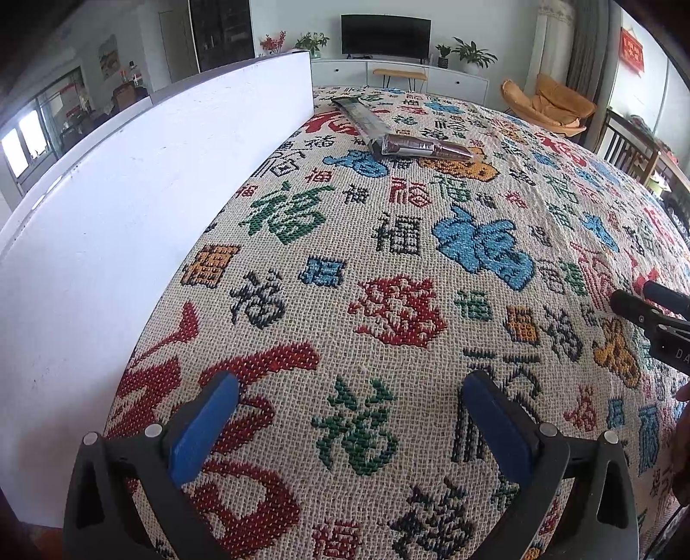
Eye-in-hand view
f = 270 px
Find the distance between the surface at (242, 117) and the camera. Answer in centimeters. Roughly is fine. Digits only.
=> 16
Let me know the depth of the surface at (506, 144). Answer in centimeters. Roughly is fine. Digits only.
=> 27
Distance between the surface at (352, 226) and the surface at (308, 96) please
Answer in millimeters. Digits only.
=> 238
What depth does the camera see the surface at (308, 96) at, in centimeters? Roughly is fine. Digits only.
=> 26
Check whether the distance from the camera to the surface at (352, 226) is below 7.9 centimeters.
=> no
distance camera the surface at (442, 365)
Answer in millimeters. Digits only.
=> 114
